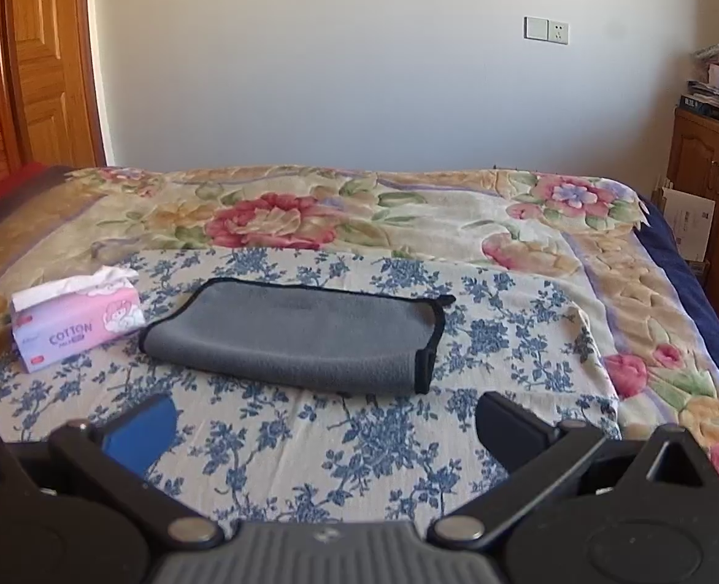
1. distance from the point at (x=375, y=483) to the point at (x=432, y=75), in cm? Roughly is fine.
Approx. 156 centimeters
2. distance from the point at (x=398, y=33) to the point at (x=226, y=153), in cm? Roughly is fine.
Approx. 87 centimeters
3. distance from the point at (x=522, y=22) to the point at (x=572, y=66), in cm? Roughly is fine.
Approx. 24 centimeters
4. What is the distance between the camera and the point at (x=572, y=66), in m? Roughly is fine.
Approx. 1.41 meters
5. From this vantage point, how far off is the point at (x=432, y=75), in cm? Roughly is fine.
Approx. 153 centimeters
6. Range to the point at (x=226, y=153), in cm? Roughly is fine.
Approx. 182 centimeters
